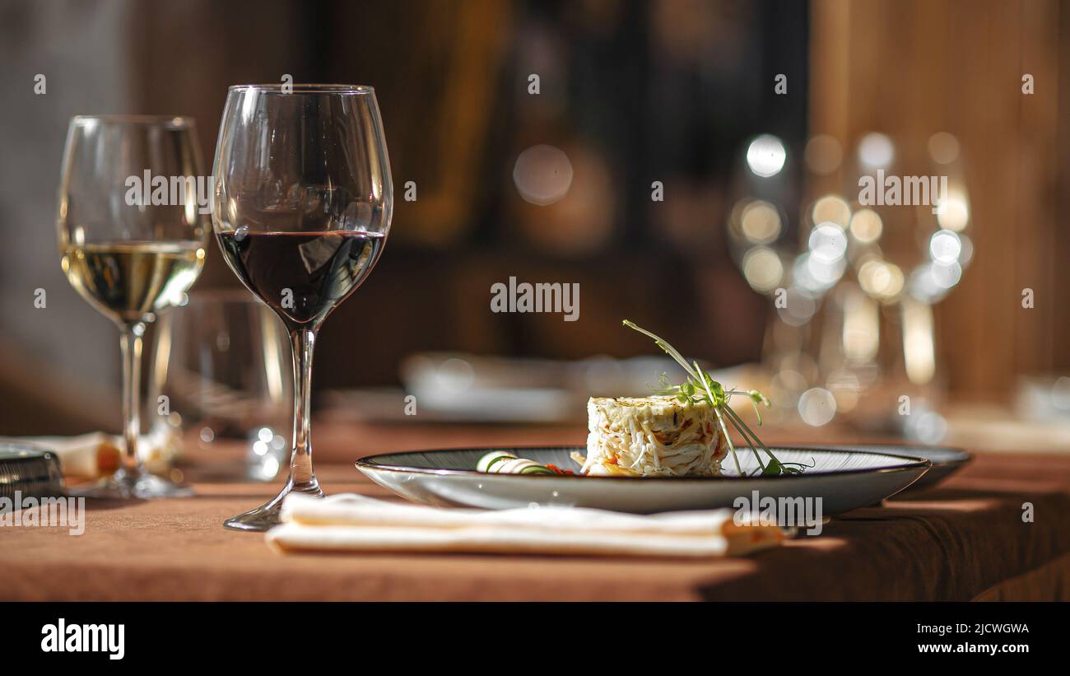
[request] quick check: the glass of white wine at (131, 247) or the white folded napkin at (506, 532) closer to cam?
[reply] The white folded napkin.
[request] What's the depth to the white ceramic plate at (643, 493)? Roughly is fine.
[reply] Roughly 35 inches.
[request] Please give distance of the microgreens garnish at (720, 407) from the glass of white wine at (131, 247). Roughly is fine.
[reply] Roughly 16 inches.
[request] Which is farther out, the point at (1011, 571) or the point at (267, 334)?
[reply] The point at (267, 334).
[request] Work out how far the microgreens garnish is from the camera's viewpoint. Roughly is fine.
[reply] Roughly 39 inches.
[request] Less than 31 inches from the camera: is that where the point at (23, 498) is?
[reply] No.
